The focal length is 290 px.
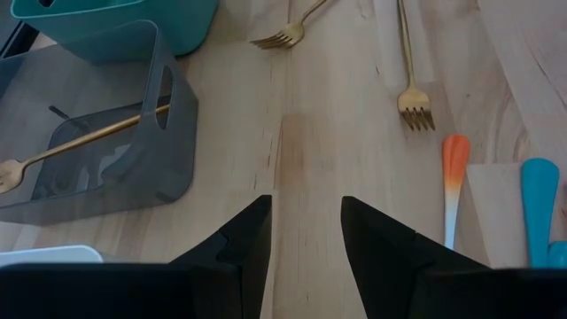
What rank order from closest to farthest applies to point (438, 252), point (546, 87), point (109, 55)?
point (438, 252)
point (546, 87)
point (109, 55)

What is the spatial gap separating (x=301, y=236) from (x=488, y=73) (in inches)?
7.98

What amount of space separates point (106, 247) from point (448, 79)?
1.047ft

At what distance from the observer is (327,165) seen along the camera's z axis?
228mm

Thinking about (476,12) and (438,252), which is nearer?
(438,252)

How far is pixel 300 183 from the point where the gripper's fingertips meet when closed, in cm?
11.6

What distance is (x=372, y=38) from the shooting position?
0.909 ft

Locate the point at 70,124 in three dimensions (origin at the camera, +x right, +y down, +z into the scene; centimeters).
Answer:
(-23.7, -4.1, 31.3)

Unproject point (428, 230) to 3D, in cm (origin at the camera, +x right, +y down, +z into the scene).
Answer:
(9.6, 4.6, 19.1)

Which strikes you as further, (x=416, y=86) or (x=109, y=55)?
(x=109, y=55)

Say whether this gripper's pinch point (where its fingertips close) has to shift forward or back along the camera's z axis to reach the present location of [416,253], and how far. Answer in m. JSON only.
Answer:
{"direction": "back", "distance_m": 0.046}

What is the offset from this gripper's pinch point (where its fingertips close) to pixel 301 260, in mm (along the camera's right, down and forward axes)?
(1, 49, 90)

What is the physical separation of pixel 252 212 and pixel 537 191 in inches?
7.87

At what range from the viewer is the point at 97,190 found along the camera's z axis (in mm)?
205

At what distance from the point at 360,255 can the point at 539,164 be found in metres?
0.184

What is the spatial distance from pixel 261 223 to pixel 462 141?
0.193 m

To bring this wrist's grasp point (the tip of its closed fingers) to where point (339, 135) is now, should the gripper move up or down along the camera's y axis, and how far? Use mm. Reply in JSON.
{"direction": "up", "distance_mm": 41}

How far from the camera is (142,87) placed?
1.036ft

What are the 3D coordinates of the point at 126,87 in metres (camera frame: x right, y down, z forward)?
(-0.180, -0.085, 0.322)

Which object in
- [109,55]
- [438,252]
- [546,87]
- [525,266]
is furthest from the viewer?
[109,55]

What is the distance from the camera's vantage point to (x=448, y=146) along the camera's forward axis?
0.212 metres

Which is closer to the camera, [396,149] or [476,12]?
[396,149]

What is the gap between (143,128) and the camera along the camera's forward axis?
183 millimetres

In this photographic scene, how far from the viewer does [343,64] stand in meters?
0.271

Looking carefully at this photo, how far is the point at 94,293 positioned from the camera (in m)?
0.035

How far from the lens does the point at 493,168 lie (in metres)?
0.200

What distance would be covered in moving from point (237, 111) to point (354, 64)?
0.118 metres
